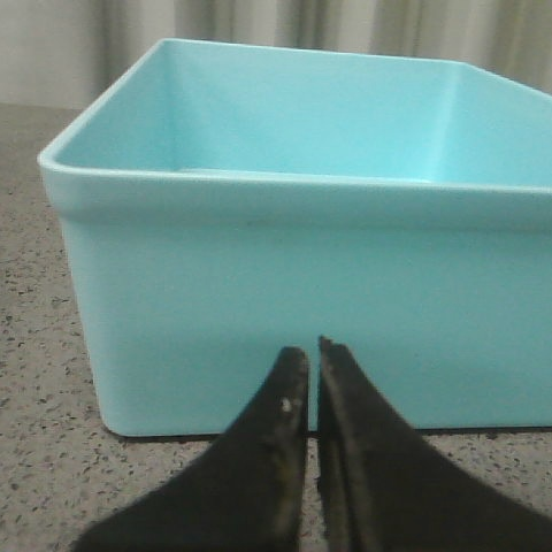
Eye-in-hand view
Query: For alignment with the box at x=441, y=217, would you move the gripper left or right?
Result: right
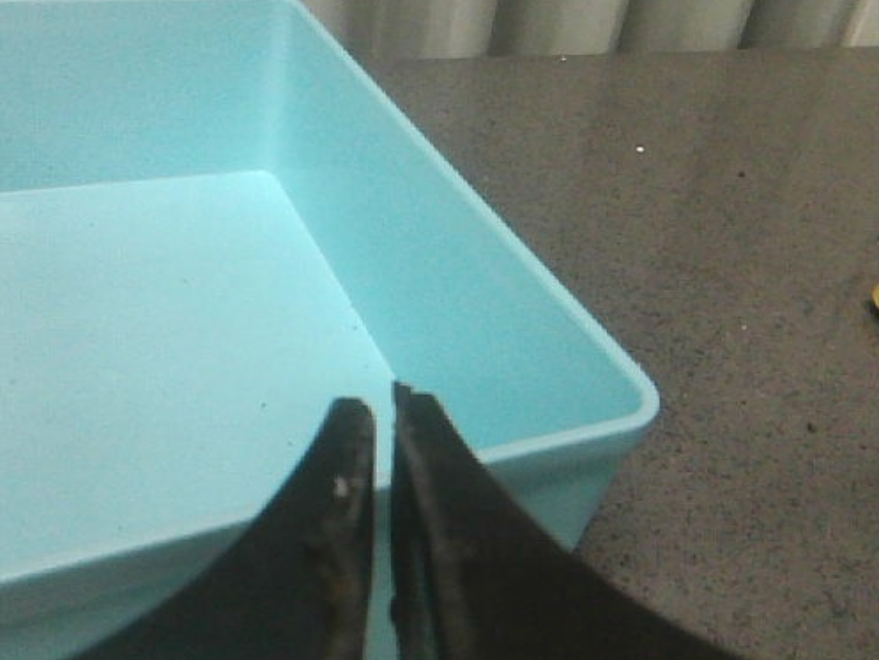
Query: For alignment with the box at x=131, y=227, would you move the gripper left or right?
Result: left
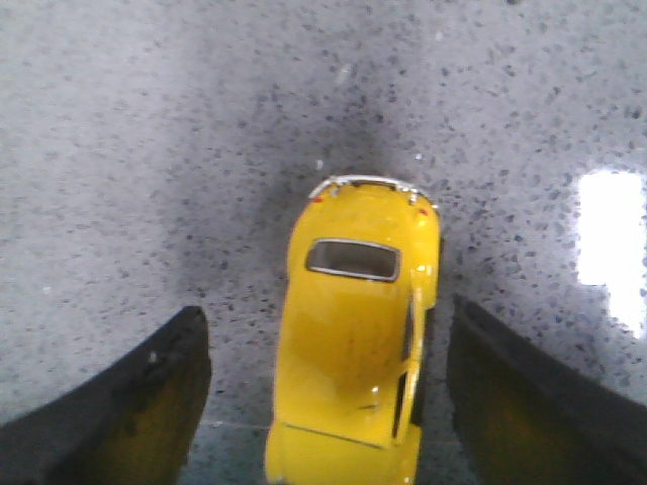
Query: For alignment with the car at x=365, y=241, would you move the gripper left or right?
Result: right
